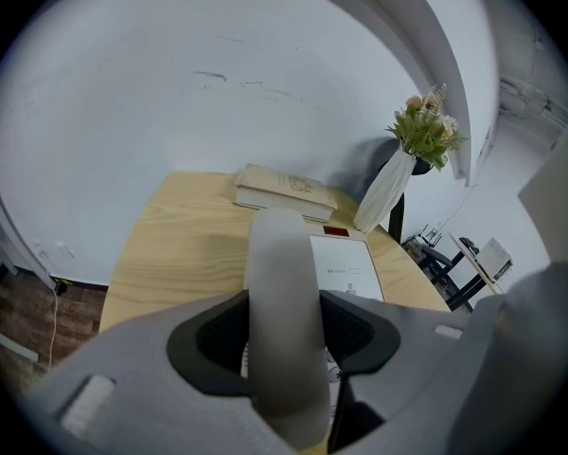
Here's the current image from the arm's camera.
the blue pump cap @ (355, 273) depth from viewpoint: Blue pump cap not found
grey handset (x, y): (281, 258)
